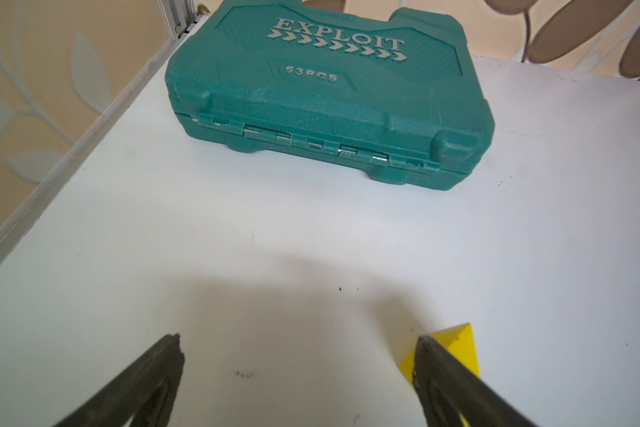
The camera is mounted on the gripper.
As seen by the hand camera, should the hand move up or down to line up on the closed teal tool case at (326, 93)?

up

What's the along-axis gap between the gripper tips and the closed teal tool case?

0.124 m

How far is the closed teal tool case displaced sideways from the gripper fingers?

right: 0.020 m

